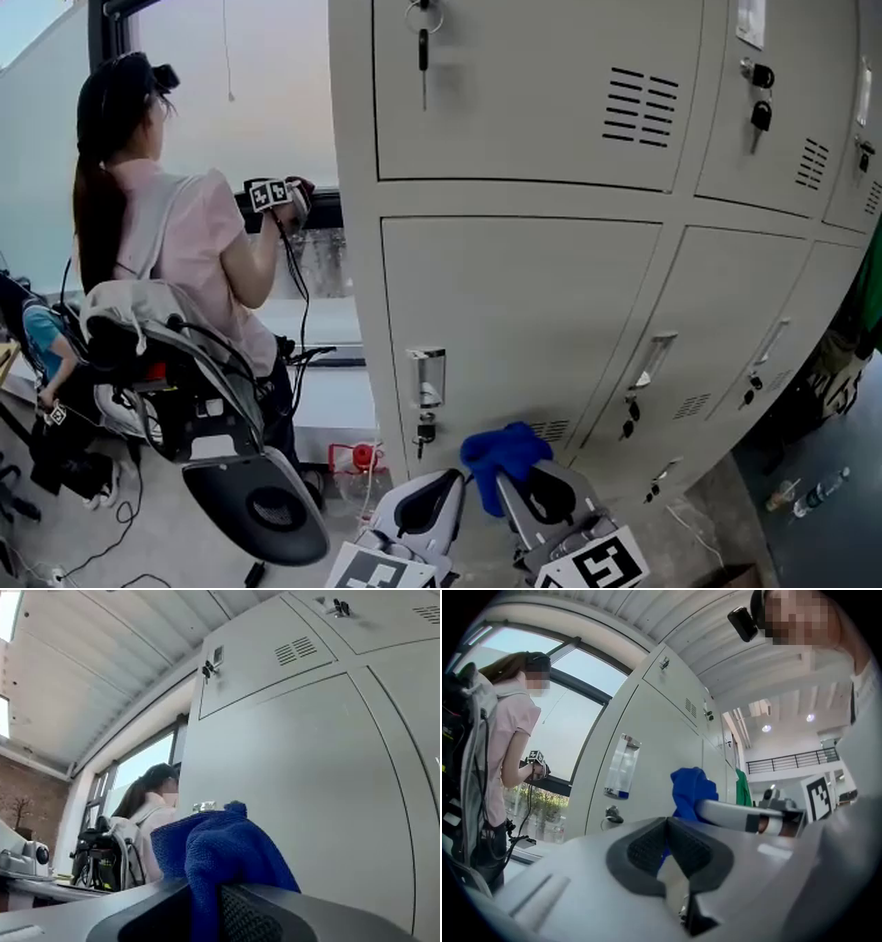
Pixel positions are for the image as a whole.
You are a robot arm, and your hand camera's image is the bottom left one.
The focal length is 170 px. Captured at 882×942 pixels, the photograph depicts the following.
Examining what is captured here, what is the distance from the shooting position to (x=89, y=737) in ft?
8.100

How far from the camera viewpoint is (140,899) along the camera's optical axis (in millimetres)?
63

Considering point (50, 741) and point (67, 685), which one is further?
point (50, 741)

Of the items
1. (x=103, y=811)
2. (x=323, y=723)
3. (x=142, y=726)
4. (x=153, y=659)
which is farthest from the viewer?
(x=103, y=811)

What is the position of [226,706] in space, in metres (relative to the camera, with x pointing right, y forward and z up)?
(0.011, 0.317, 0.108)

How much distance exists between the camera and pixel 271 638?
1.107 ft

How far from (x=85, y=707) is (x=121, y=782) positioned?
116.1cm

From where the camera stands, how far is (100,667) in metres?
1.543

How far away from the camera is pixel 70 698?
1798mm

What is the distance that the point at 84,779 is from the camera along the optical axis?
111.47 inches

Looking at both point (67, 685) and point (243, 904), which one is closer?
point (243, 904)

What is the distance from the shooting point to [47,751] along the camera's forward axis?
2639mm

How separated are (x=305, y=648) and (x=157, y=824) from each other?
0.621m

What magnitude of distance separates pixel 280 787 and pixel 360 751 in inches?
3.68

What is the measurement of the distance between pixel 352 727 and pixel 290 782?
9.3 cm

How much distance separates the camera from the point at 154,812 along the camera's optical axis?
0.605 meters

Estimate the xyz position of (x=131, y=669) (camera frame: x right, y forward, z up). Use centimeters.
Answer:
(-90.8, 163.3, 104.3)

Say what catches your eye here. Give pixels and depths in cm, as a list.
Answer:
- cloth (213, 848): 9.2 cm
